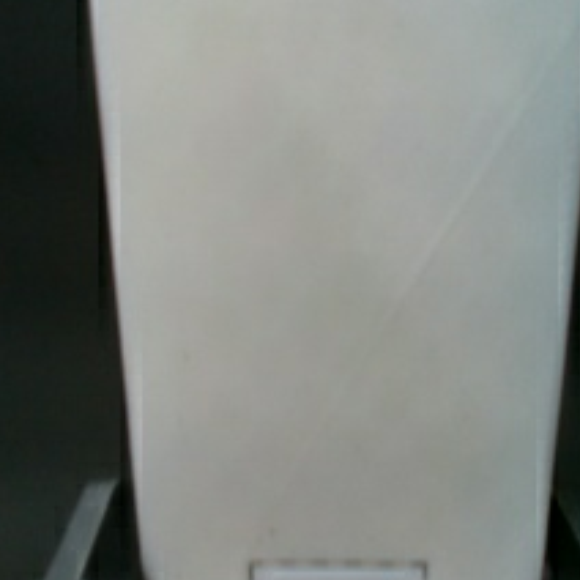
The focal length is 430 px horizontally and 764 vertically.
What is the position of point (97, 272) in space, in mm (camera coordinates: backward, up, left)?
(-237, 5, 104)

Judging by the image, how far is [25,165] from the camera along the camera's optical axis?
23.0cm

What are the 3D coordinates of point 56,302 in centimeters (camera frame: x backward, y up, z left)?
(-24.3, -0.4, 12.9)

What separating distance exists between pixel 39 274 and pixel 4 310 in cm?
2.6

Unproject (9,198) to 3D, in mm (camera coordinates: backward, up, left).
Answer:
(-234, 27, 149)

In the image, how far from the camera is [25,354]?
0.249m

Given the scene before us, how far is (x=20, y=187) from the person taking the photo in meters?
0.232

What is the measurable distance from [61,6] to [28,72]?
0.088 feet

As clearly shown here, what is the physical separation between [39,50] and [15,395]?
11.3cm

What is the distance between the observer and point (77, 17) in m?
0.214

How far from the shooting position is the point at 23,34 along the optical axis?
0.217 meters

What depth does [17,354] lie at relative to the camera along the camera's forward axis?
0.250m

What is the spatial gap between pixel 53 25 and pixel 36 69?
1.6 cm

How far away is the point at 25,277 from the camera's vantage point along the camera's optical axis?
242 millimetres

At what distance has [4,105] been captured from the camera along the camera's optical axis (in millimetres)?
225

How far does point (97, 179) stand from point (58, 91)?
0.097 ft

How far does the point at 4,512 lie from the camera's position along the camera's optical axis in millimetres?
267
